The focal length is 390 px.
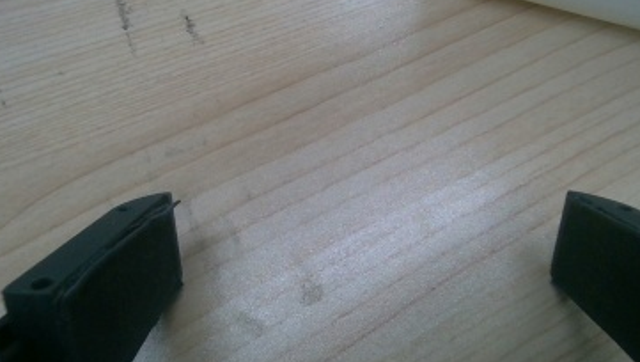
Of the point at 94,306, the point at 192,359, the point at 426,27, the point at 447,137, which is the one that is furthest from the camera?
the point at 426,27

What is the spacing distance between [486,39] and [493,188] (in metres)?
0.057

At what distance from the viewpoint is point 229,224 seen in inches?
4.12

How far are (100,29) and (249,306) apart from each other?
112mm

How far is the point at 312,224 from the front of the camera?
0.104 metres

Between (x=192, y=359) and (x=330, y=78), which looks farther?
(x=330, y=78)

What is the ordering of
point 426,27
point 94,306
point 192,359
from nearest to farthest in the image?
point 94,306
point 192,359
point 426,27

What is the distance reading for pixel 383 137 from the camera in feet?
0.379

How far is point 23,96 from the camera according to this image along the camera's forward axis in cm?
12.4

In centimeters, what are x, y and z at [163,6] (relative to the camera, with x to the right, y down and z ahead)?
(-5.7, -6.4, 14.2)

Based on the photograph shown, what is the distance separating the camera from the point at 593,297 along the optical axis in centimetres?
7.3

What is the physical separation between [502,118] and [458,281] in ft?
0.178

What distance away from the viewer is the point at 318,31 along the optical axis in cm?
13.5

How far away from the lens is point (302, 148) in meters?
0.115

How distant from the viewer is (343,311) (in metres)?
0.094

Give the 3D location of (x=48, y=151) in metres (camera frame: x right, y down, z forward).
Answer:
(-0.081, -0.009, 0.115)

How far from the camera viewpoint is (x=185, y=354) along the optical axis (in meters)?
0.091

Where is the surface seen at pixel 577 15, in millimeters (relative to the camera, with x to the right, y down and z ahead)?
(93, -60, 138)

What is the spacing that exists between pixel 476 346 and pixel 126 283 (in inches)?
3.03

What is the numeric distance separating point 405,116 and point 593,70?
67 mm

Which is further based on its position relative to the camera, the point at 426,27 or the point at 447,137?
the point at 426,27

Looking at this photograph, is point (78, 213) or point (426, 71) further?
point (426, 71)
